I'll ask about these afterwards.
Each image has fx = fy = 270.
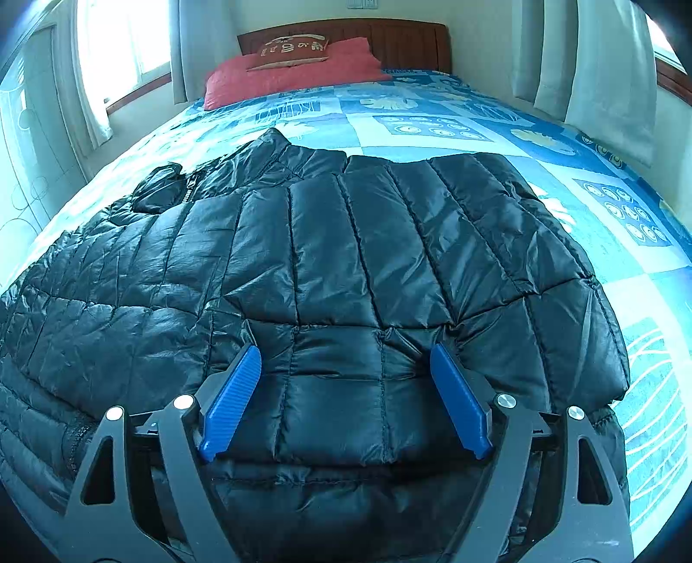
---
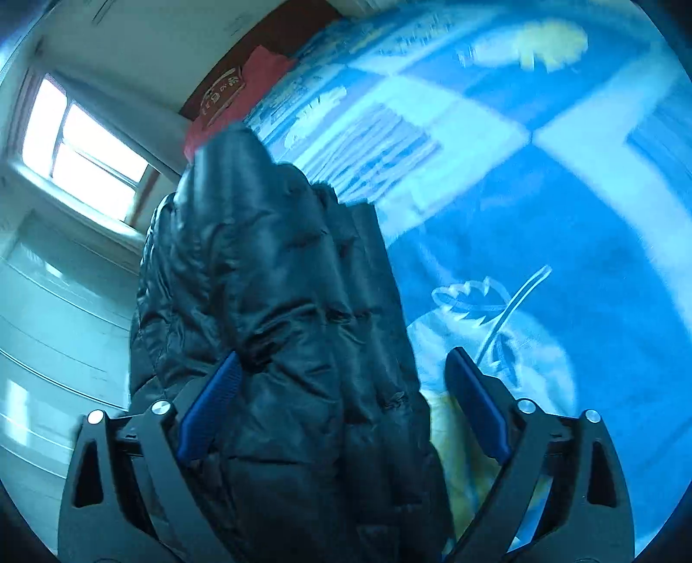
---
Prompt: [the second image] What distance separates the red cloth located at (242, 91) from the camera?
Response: The image puts the red cloth located at (242, 91) at a depth of 40.3 in.

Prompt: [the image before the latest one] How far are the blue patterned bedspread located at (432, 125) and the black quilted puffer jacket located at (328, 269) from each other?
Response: A string stretched from the blue patterned bedspread located at (432, 125) to the black quilted puffer jacket located at (328, 269) would measure 14.0 in.

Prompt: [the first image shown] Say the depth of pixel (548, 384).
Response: The camera is separated from pixel (548, 384) by 3.1 in.

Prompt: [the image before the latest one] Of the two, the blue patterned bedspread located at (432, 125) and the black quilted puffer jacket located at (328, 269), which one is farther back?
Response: Of the blue patterned bedspread located at (432, 125) and the black quilted puffer jacket located at (328, 269), the one farther from the camera is the blue patterned bedspread.

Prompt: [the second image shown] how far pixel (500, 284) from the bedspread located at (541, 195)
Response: The distance from pixel (500, 284) to the bedspread located at (541, 195) is 2.1 in.

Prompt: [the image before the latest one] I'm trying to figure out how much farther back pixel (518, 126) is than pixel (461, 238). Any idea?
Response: How much farther pixel (518, 126) is than pixel (461, 238) from the camera: 10.3 in.

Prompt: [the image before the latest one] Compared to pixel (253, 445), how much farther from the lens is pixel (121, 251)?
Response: The extra depth of pixel (121, 251) over pixel (253, 445) is 2.6 in.

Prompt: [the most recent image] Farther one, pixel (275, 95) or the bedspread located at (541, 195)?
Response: Between pixel (275, 95) and the bedspread located at (541, 195), the more distant from the lens is pixel (275, 95).

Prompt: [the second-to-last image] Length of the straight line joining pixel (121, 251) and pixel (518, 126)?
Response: Measured point to point, pixel (121, 251) and pixel (518, 126) are 25.9 in apart.

